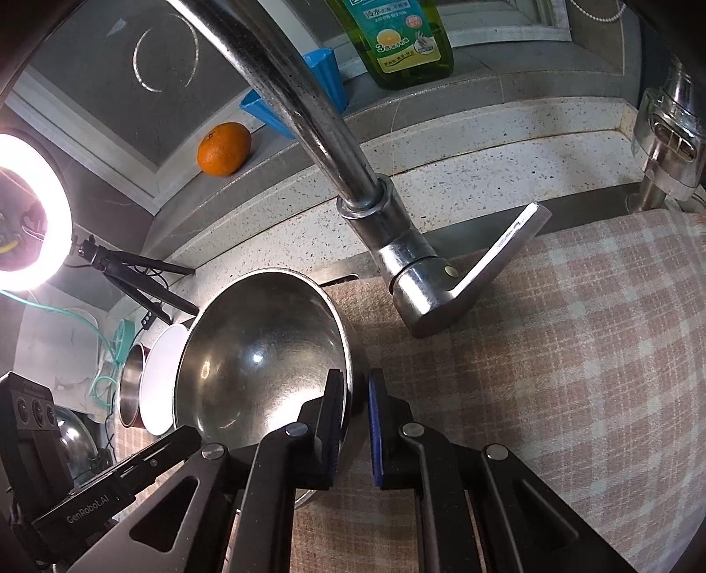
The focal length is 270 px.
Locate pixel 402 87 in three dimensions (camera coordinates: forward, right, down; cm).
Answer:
(20.7, 4.9, -22.1)

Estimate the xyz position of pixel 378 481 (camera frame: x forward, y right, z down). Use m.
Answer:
(0.066, 0.007, 0.050)

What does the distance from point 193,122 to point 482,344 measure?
467mm

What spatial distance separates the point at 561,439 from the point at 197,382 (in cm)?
24.8

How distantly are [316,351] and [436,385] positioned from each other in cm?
7.9

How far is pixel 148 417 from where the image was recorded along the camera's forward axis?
0.19 m

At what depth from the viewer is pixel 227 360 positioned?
0.19 m

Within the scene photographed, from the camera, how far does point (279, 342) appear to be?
0.604 feet

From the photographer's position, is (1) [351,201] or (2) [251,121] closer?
(1) [351,201]

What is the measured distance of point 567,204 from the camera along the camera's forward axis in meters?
0.18

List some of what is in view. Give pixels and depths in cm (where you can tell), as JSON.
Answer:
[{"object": "ring light", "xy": [31, 212]}, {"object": "chrome faucet", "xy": [353, 176], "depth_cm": 12.3}]

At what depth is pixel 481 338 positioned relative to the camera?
0.16 meters

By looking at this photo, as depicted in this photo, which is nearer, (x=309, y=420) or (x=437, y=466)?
(x=437, y=466)

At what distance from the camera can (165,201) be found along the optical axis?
402mm

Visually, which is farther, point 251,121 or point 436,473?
point 251,121

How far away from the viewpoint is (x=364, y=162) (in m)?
0.12

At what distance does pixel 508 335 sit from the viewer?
0.493 ft
